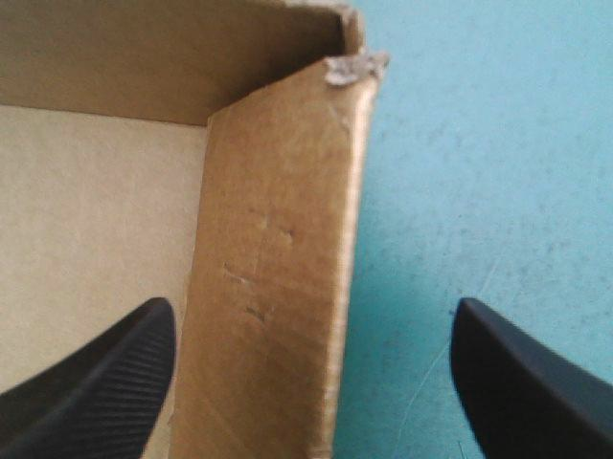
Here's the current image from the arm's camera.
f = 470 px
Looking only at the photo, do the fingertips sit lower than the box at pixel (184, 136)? yes
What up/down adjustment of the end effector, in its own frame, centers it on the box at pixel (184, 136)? up by 0.03 m
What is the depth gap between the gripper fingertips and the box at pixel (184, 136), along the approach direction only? 0.11 m
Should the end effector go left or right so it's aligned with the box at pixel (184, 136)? left
